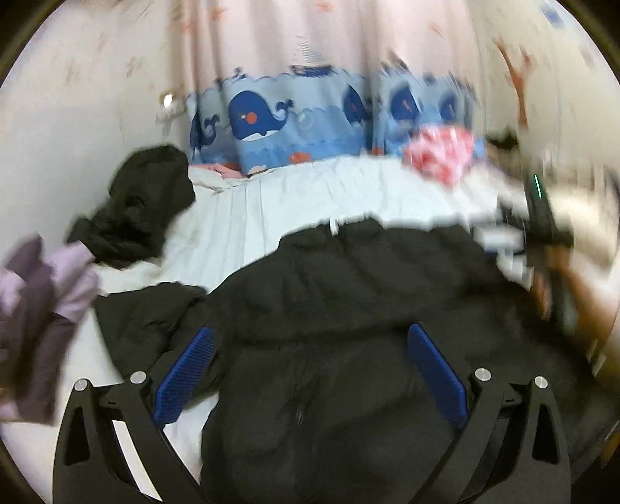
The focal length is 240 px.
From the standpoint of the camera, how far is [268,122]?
91.5 cm

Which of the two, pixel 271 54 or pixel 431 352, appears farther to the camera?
pixel 271 54

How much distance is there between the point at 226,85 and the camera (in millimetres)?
774

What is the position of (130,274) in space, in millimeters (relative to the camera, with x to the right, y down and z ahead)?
(-387, 35, 407)

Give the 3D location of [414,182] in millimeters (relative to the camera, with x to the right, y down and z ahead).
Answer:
(389, -284, 807)

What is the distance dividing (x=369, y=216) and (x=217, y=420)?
1.785ft

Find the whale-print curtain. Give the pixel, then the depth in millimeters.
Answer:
[279,120], 922 millimeters

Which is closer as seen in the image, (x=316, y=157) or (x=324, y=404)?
(x=324, y=404)

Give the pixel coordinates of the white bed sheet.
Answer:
[271,202]

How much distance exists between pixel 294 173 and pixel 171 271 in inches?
24.86

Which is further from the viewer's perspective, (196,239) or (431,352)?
(196,239)

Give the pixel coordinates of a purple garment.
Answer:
(42, 310)

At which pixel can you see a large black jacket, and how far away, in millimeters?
[348, 310], 361 millimeters

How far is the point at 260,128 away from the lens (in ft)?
3.023

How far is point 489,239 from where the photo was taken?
30.1 cm

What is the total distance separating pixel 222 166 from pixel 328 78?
635 millimetres

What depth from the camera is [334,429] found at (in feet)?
0.688

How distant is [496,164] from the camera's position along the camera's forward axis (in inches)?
31.01

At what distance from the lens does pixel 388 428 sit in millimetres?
199

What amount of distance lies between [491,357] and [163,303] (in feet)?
1.726

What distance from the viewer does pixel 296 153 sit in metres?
1.011
